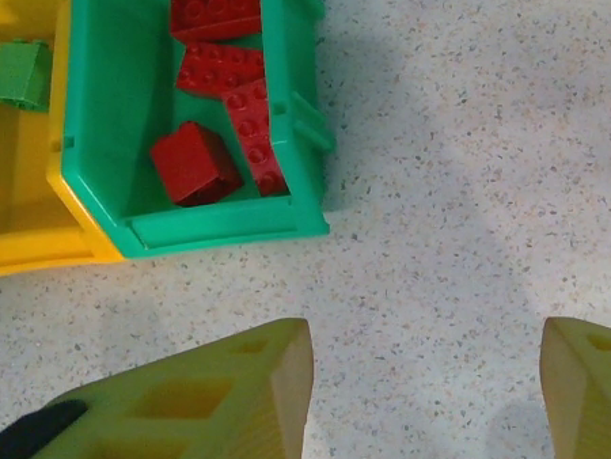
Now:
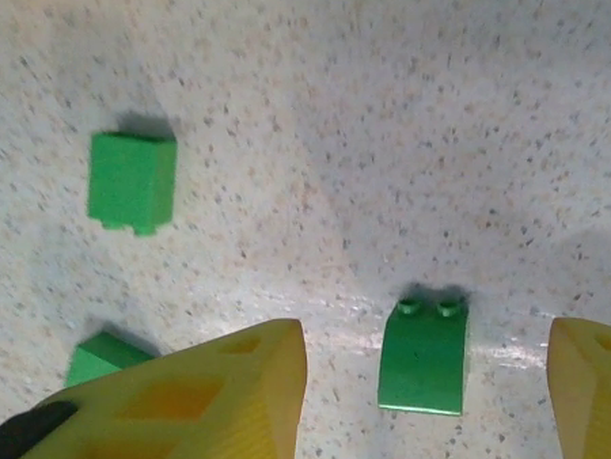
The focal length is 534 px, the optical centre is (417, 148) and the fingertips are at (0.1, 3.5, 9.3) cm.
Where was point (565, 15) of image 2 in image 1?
[458, 249]
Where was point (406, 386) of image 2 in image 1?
out of view
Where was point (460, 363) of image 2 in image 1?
out of view
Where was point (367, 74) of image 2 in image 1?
[331, 312]
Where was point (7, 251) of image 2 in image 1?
out of view
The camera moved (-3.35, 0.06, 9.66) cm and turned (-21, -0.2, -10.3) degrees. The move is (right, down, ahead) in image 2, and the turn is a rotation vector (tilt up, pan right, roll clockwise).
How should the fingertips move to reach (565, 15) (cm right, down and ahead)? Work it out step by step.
Same point in image 1: (458, 249)
Lens distortion: small
Without the rotation = (458, 249) rotated by (21, 0.2, 10.3) degrees = (459, 58)
Shift in x = 459 − 565 = -106 px
Pixels from centre = 459 − 417 = 42 px
Depth = (focal length × move right − pixels from centre × move ahead) ÷ shift = (534 × (-3.35) − 42 × 9.66) ÷ (-106) = (-1788.9 − 405.72) ÷ (-106) = -2194.62 ÷ (-106) = 20.7 cm
Right of the camera = (x − centre x) × depth ÷ focal length = (565 − 417) × 20.7 ÷ 534 = 5.7 cm
Down from the camera = (y − centre y) × depth ÷ focal length = (15 − 148) × 20.7 ÷ 534 = -5.2 cm
Offset = (right, down, depth) − fingertips = (5.7, -5.2, 20.7) − (0.1, 3.5, 9.3) = (5.6, -8.7, 11.4) cm
Between the fingers? no
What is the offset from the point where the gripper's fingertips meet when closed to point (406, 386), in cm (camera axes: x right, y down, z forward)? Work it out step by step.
Same point in image 1: out of view, so can't triangulate
Depth by eye ≈ 19.7 cm
Right of the camera = (x − centre x) × depth ÷ focal length = (406 − 417) × 19.7 ÷ 534 = -0.4 cm
Down from the camera = (y − centre y) × depth ÷ focal length = (386 − 148) × 19.7 ÷ 534 = 8.8 cm
Offset = (right, down, depth) − fingertips = (-0.4, 8.8, 19.7) − (0.1, 3.5, 9.3) = (-0.5, 5.3, 10.4) cm
Between the fingers? no
